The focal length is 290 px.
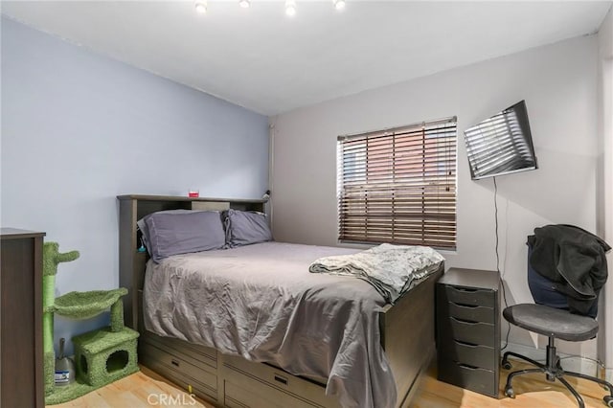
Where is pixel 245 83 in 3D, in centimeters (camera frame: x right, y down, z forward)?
(-62, -123, 301)

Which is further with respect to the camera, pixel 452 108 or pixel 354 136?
pixel 354 136

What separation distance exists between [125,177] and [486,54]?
3.21 m

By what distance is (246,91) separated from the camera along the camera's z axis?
3205mm

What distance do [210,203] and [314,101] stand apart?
170cm

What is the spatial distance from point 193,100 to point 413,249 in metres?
2.59

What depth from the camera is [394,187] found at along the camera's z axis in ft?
10.0

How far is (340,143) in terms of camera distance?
135 inches

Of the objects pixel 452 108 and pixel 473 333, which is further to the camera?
pixel 452 108

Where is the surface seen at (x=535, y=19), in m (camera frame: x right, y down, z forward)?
(1.56, -1.25, 2.01)

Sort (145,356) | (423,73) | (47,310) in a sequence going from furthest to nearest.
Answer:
1. (423,73)
2. (145,356)
3. (47,310)

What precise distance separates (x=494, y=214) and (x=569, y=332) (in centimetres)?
102

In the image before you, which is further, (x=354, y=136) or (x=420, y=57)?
(x=354, y=136)

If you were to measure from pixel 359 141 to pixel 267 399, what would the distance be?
258cm

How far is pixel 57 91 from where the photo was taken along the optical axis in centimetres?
217

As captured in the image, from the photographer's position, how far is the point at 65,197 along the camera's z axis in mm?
2195

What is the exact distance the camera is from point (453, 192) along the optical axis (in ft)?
8.93

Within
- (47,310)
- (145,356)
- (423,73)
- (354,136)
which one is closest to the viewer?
(47,310)

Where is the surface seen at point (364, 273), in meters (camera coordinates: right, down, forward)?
(0.31, 0.38, 1.60)

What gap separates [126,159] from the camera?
2.55m

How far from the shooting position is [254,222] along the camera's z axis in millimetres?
3227

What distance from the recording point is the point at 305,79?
2.91 m

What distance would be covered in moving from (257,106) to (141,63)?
1.38 metres
